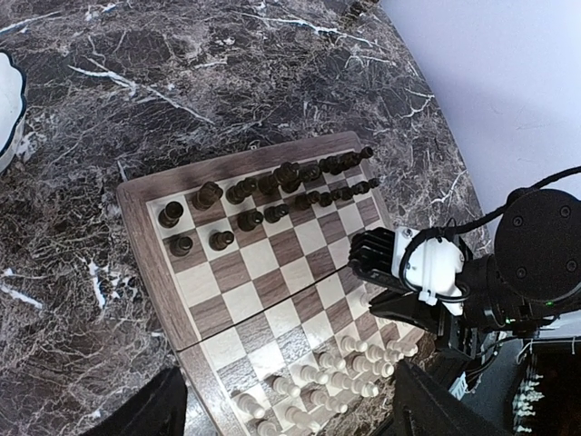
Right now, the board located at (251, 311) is 17 centimeters from the gripper tips.
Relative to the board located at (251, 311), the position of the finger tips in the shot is lower.
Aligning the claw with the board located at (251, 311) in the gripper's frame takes 3 centimeters left and 9 centimeters down.
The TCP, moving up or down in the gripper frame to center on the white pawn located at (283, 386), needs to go 16 centimeters down.
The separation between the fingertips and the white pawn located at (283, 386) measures 19 centimeters.
